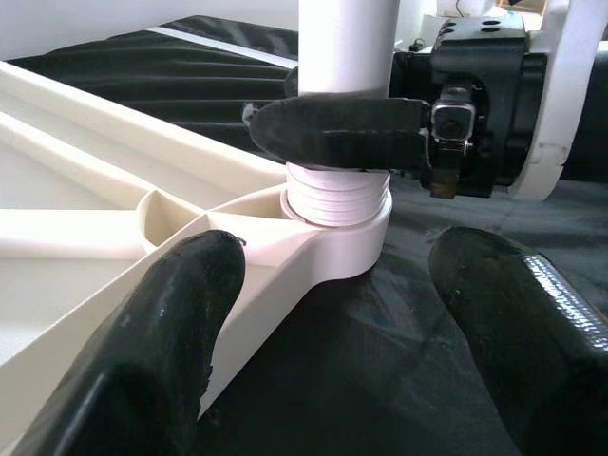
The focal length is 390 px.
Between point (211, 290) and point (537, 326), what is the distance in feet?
0.200

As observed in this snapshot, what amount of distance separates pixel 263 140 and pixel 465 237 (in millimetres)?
99

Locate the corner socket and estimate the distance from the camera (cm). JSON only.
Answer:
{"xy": [337, 233], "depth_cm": 18.5}

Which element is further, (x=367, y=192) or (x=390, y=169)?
(x=367, y=192)

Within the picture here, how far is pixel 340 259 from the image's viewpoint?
19.3 centimetres

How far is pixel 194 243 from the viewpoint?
3.42 inches

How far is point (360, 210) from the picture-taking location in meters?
0.180

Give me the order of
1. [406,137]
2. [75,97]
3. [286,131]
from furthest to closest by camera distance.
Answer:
[75,97] > [286,131] > [406,137]

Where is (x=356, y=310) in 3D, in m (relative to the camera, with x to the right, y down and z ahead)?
(0.026, 0.038, 0.186)

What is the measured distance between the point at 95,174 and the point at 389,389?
210 mm

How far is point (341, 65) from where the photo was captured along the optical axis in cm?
13.7

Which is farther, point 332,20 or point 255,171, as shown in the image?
point 255,171

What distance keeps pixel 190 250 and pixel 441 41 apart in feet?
0.361

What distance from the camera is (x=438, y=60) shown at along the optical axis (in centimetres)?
12.7

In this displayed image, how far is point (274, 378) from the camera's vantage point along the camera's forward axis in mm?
161

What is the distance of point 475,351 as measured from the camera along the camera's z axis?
0.261ft

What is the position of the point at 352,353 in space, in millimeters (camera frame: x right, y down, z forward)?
(22, 54, 169)

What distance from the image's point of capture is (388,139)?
13.1 cm
